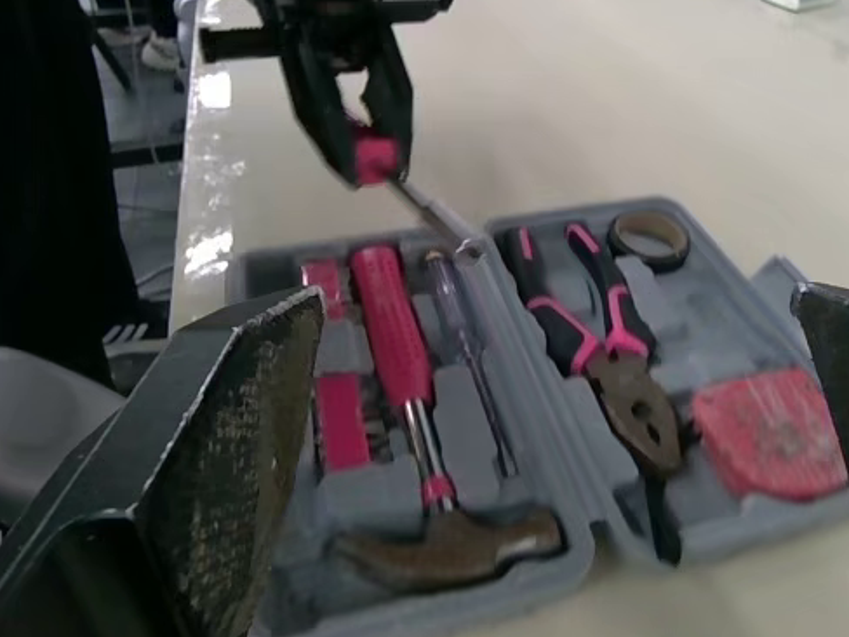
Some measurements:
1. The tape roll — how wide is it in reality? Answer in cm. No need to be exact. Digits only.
4
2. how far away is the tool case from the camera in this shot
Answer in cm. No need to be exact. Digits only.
32
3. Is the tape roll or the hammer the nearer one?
hammer
